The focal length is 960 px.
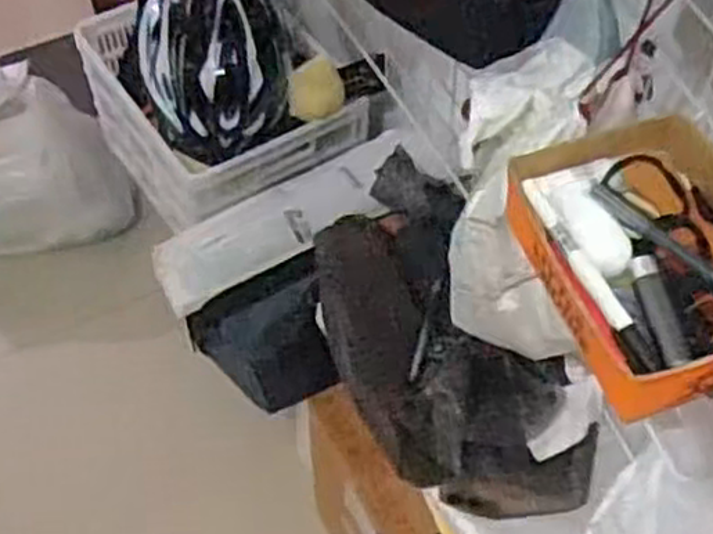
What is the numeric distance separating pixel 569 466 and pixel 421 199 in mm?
387

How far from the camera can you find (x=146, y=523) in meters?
1.710

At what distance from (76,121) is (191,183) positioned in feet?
1.938

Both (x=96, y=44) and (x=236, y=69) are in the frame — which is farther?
(x=96, y=44)

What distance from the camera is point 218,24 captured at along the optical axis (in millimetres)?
1315

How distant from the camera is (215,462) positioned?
5.909ft

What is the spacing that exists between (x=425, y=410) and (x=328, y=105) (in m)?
0.581

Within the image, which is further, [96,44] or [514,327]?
[96,44]

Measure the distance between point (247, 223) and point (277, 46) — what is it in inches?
10.83

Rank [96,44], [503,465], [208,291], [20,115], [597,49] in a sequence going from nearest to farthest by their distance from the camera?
[597,49] < [503,465] < [208,291] < [96,44] < [20,115]

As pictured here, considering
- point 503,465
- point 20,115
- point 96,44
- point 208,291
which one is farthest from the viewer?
point 20,115

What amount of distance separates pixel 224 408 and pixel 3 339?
1.407ft

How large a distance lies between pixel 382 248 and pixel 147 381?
0.905 m

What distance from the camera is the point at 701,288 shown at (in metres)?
0.592

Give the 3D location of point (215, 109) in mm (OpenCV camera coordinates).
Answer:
(-195, -217, 1325)

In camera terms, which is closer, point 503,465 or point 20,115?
point 503,465

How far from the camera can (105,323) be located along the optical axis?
1.834 metres

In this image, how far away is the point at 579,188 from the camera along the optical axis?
621mm

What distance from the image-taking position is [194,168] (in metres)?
1.367

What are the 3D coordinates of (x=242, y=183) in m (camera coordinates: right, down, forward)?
(-0.162, -0.119, 1.368)

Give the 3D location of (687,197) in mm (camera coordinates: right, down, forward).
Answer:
(212, -45, 617)

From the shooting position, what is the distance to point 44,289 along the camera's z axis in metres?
1.817

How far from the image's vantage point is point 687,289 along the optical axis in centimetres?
59.2
